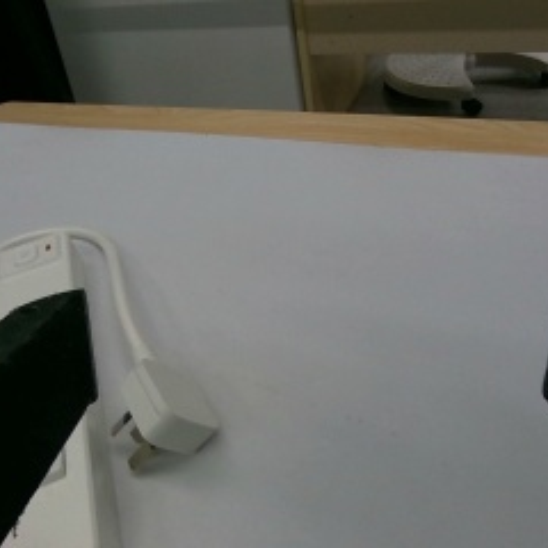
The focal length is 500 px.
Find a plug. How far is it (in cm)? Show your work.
Location: (170, 414)
Endpoints: (134, 369), (178, 452)
Size in pixels = √((178 − 134)² + (452 − 369)²) = 94 px
True size ≈ 3.8 cm
Distance = focal length × true size / size in pixels = 500 × 3.8 / 94 = 20.2 cm
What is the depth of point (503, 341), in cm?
23.2
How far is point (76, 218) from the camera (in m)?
0.376
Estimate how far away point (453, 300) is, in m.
0.257
